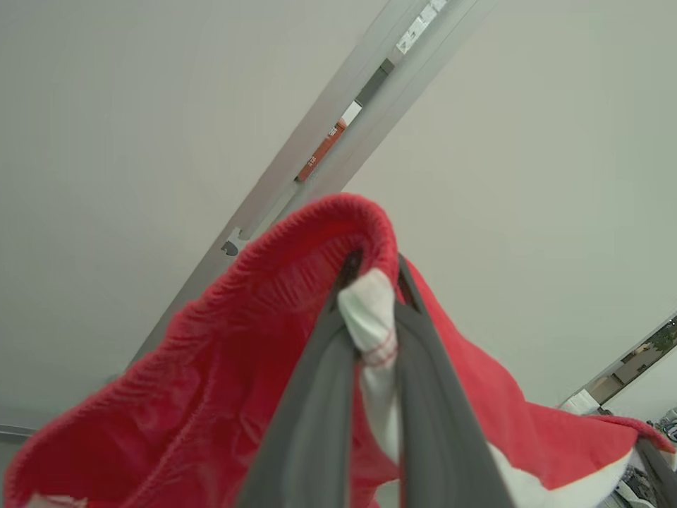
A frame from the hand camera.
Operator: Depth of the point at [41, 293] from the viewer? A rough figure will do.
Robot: It's about 15 in away.
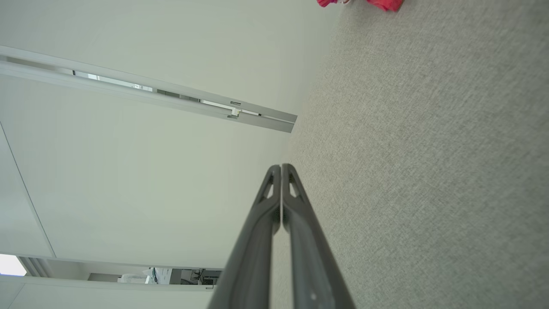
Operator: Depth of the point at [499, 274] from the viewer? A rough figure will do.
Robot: It's about 4 in away.
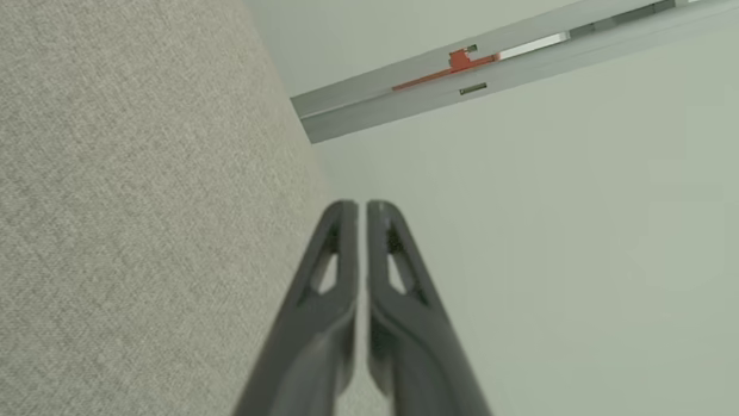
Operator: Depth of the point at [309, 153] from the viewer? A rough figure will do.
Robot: It's about 17 in away.
